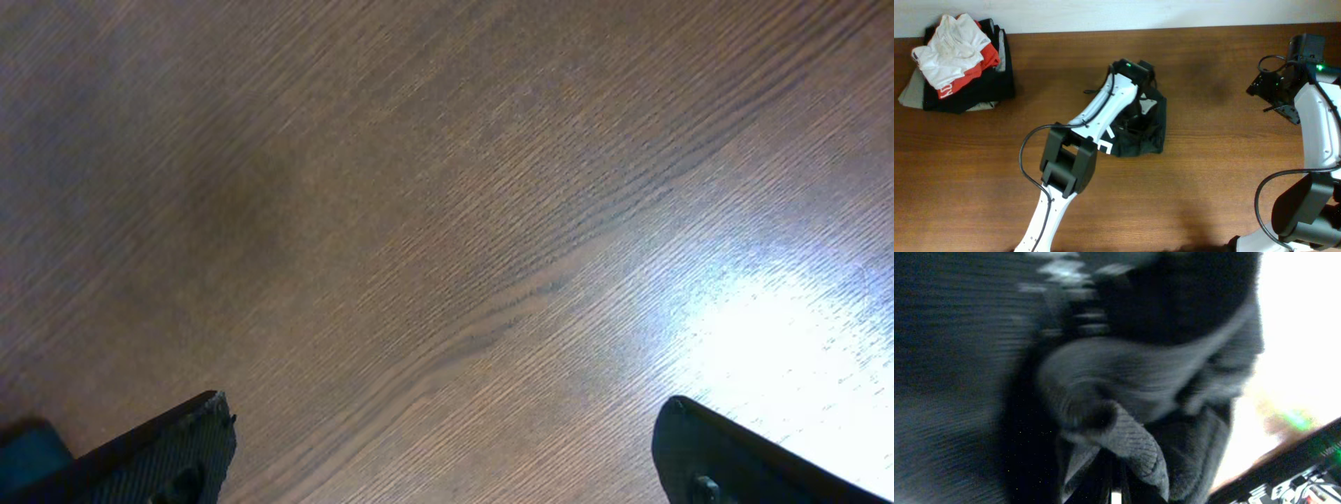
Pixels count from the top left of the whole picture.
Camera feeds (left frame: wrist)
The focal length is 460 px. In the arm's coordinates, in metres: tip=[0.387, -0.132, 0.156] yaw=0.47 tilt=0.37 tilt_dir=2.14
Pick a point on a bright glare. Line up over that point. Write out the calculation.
Bright glare: at (783, 337)
Where the gripper would land: (455, 295)
Gap right in the picture ≈ 0.185 m
Gap up in the picture ≈ -0.021 m
Picture right, in the arm's axes = (cos(yaw), sin(yaw)) = (cos(0.47), sin(0.47)) = (0.892, 0.453)
Picture up, in the arm's axes = (-sin(yaw), cos(yaw)) = (-0.453, 0.892)
Move = gap right × picture right + gap up × picture up = 0.185 × (0.892, 0.453) + (-0.021) × (-0.453, 0.892) = (0.175, 0.065) m
Target = tip + move = (0.387, -0.132) + (0.175, 0.065) = (0.562, -0.067) m
Distance to move = √(0.175² + 0.065²) = 0.187 m
Already lined up (within 0.02 m)? 0.187 ≥ 0.02, so no
